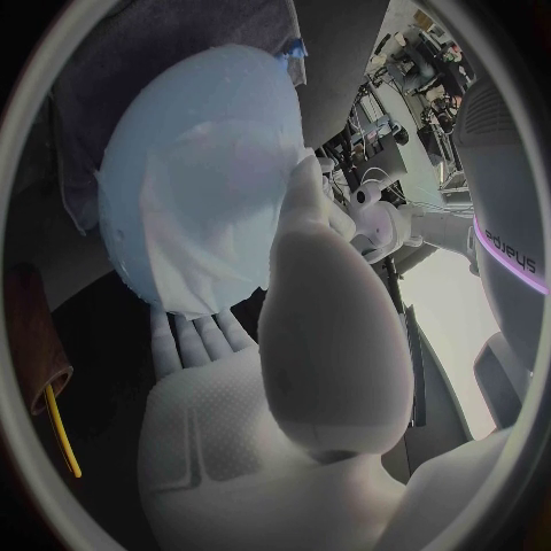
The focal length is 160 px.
how far away is the point at <393, 276> from the camera in this shot 57 cm
If I drew a straight line from the point at <372, 167> to the point at <392, 264>, how long would it be? 89 cm
Estimate depth: the point at <372, 167>. 103 cm
Depth reading at the point at <392, 264>? 58 cm
In this picture, how far from the camera is the point at <370, 144>? 97 cm
What's the length of the vector from the point at <393, 276> to the point at <370, 144>? 102 cm
